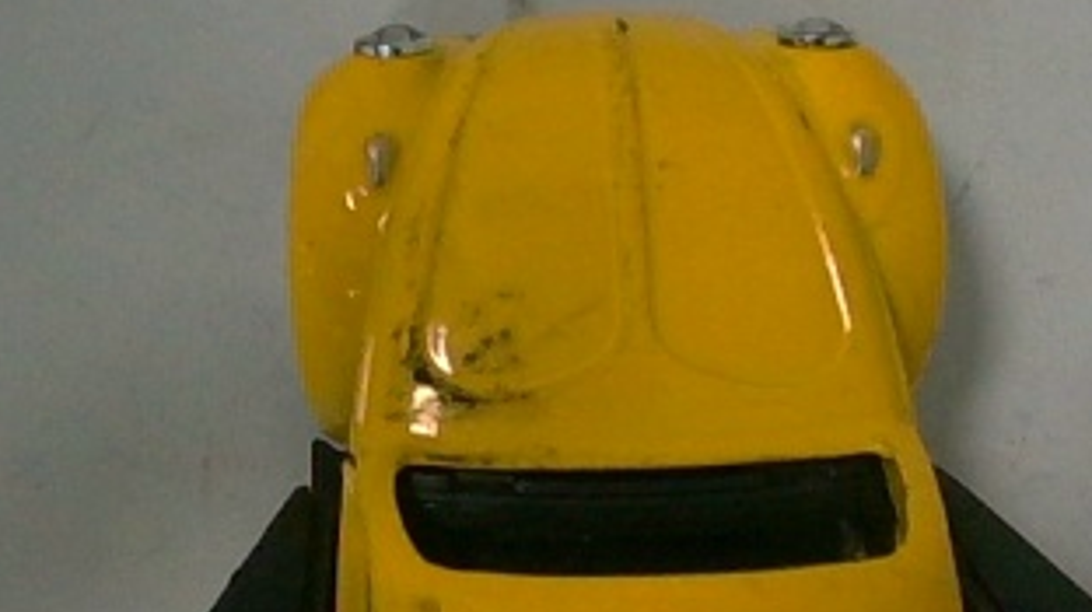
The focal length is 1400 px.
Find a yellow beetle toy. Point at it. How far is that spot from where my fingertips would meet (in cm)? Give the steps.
Where the fingertips would meet: at (555, 515), depth ≈ 10.0 cm
Yellow beetle toy: at (635, 540), depth ≈ 8.3 cm
Ahead = object depth - fingertip depth = 8.3 - 10.0 = -1.7 cm
Right of the fingertips ≈ 0.3 cm
Down from the fingertips ≈ -0.2 cm
Total distance = √(ahead² + right² + down²) = √((-1.7)² + 0.3² + (-0.2)²) = 1.7 cm
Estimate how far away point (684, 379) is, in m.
0.09
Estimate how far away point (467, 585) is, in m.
0.08
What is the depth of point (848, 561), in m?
0.08
